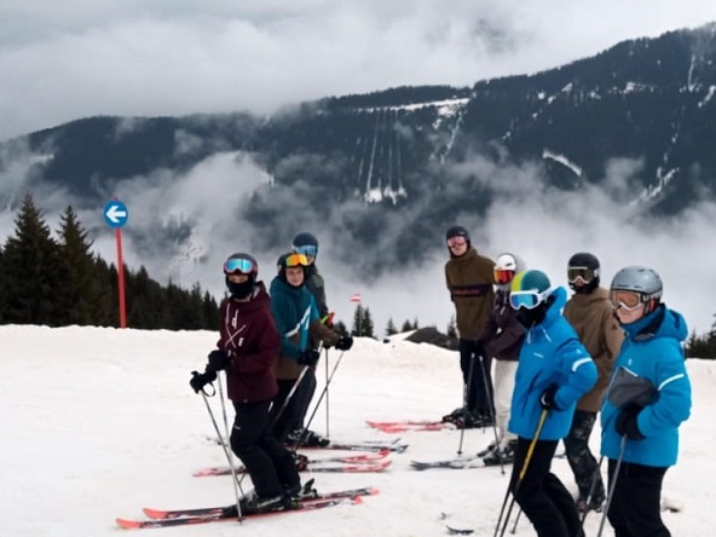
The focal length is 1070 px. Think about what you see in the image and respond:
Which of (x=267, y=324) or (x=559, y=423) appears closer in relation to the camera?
(x=559, y=423)

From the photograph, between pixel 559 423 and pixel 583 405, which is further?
pixel 583 405

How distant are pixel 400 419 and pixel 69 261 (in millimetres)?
50125

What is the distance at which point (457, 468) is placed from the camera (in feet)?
34.9

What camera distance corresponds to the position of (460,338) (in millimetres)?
12581

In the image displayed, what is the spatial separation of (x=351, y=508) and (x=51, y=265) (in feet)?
178

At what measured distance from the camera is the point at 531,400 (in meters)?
6.91

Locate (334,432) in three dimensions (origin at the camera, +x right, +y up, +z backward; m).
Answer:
(-0.28, -2.06, -13.47)

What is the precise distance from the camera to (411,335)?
1337 inches

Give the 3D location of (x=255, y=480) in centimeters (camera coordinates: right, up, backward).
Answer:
(-82, -173, -882)

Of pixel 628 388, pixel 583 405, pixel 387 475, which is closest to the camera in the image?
pixel 628 388

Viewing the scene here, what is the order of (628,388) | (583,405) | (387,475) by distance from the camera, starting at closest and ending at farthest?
(628,388) → (583,405) → (387,475)

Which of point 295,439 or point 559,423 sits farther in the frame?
point 295,439

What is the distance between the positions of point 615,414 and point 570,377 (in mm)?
650

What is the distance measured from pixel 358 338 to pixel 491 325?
445 inches

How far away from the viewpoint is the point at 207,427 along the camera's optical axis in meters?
13.6

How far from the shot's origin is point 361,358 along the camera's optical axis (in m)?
20.5

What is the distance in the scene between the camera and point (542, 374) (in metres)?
6.85

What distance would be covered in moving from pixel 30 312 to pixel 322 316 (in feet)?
171

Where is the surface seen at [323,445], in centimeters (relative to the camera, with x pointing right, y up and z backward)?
(-37, -200, -1211)

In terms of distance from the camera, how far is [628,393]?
19.5ft

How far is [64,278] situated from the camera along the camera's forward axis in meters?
61.2

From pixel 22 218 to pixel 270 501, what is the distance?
5340 centimetres
